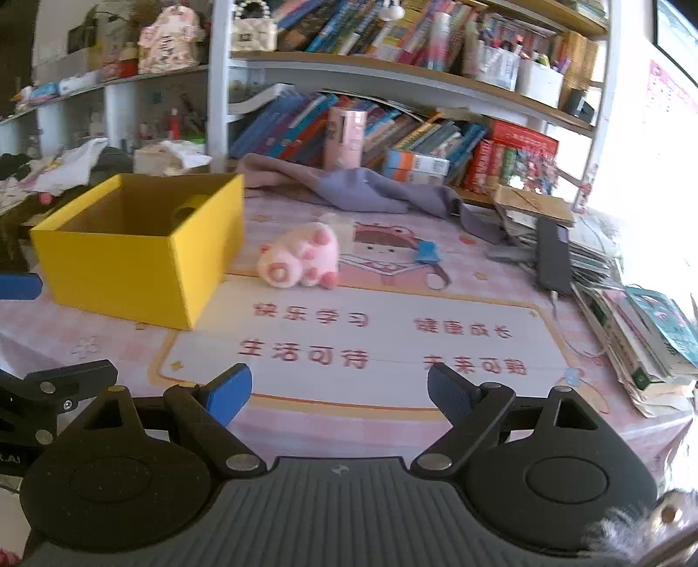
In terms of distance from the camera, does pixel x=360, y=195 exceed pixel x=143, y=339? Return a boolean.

true

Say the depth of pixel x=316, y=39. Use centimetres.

That's 59.4 cm.

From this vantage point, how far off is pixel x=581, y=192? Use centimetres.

64.0 cm from the camera.

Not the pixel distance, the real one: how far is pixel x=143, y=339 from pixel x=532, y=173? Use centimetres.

Around 85.9 cm, point to point.

